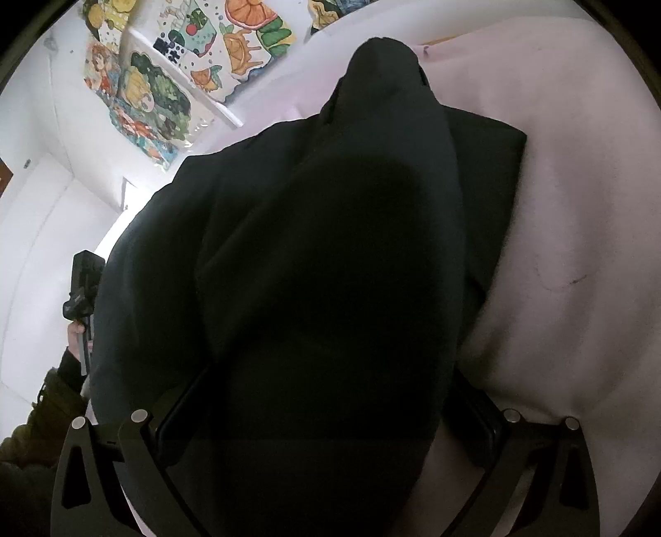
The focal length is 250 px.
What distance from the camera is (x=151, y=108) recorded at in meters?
0.47

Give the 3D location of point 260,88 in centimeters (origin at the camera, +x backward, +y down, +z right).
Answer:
(-37.4, -39.4, -13.1)

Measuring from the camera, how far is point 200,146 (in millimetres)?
603

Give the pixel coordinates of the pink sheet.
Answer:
[578,248]

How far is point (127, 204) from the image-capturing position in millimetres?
1425

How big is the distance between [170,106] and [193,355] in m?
0.73

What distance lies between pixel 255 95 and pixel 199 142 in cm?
29.9

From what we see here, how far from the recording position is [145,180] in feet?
3.14

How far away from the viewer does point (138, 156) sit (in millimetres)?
744

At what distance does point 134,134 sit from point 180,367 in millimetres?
1017

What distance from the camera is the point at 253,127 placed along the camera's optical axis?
0.34 meters

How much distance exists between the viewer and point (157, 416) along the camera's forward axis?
0.201 ft

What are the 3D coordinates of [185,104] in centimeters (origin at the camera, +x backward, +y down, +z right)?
(-44.6, -46.8, -36.1)

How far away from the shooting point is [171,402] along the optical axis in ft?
0.23
